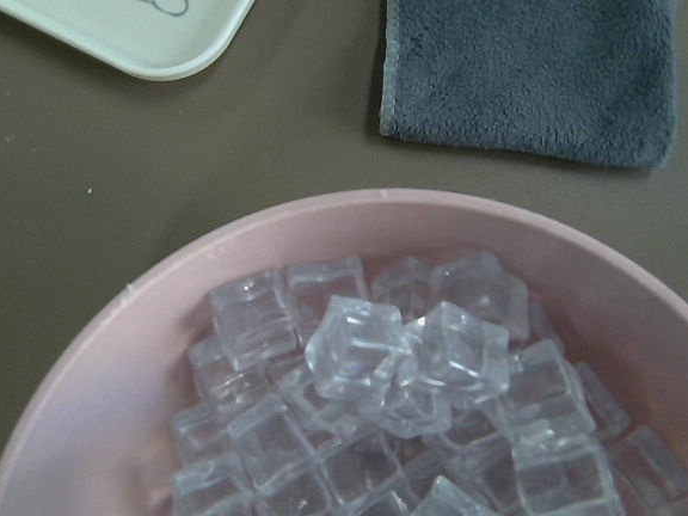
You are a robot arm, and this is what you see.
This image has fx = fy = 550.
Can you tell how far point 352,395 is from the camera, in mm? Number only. 169
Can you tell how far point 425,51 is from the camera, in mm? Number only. 240
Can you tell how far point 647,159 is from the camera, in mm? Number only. 230
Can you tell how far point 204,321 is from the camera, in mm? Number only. 171
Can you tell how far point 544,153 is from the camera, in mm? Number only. 235
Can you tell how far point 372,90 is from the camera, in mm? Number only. 249
